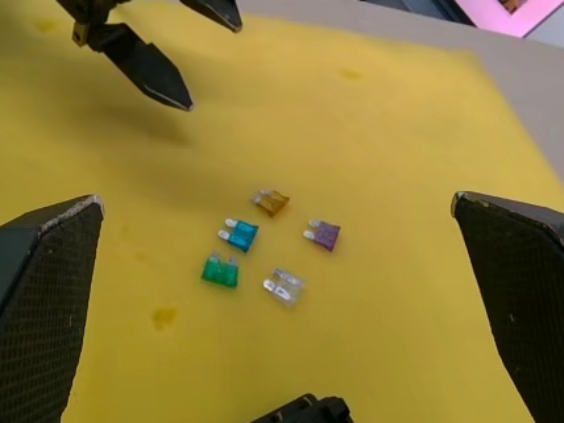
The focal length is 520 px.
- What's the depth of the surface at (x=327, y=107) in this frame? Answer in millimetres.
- 395 millimetres
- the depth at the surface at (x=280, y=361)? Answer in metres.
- 0.249 metres
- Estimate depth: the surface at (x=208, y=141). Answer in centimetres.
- 32.6 centimetres
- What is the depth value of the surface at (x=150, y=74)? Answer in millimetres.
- 309 millimetres
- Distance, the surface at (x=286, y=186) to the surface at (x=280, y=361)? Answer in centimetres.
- 11.4 centimetres
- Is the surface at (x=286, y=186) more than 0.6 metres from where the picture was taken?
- No
